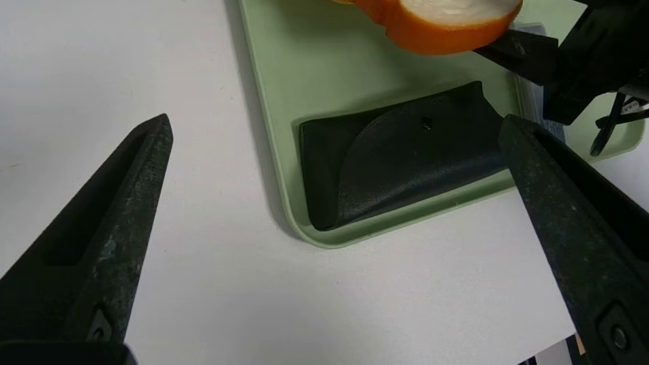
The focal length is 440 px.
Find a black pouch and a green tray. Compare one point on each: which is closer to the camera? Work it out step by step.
Black pouch: at (386, 157), depth ≈ 28.2 cm
Green tray: at (331, 68), depth ≈ 31.3 cm
Comparison: 28.2 < 31.3
Closer to the camera: black pouch
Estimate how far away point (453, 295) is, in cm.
33.6
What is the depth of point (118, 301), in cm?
8.4
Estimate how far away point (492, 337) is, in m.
0.35
